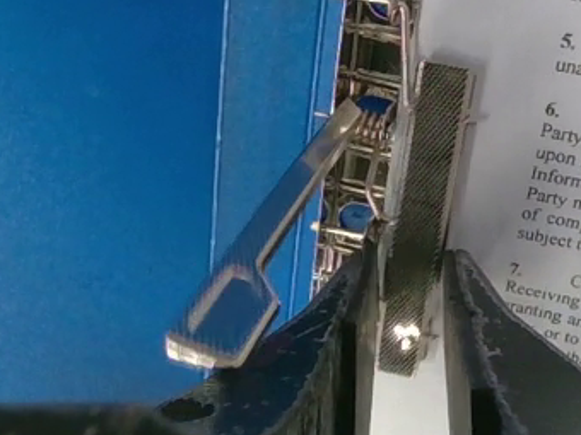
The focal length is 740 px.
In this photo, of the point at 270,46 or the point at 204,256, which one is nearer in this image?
the point at 270,46

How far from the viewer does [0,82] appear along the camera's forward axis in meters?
0.17

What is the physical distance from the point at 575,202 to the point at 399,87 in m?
0.04

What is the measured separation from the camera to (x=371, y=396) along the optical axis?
160 mm

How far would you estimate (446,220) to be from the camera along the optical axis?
0.14 m

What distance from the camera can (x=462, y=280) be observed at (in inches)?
4.87

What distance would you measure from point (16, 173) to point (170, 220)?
0.124 feet

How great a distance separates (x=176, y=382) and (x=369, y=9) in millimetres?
107

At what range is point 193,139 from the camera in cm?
16.3

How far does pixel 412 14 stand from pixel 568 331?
73mm

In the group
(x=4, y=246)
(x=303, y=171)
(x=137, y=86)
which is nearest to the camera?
(x=303, y=171)

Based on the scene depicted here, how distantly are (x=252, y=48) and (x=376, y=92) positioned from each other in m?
0.03

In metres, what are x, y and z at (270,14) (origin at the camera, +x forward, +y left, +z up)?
(0.144, 0.004, 0.040)

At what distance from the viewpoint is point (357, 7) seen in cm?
13.5

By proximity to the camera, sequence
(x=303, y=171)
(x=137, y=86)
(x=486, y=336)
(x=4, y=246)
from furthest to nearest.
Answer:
1. (x=4, y=246)
2. (x=137, y=86)
3. (x=303, y=171)
4. (x=486, y=336)

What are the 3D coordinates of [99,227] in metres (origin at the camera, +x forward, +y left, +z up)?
(0.181, 0.043, -0.002)

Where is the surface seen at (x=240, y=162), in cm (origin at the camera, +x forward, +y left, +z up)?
(16.1, 1.0, 1.2)

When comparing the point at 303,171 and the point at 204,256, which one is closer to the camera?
the point at 303,171

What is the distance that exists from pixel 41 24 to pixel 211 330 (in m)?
0.09

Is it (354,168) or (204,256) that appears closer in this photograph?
(354,168)

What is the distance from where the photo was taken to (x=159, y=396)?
0.650ft

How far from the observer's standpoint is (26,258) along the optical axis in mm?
192

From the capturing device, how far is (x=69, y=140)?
17.3 cm
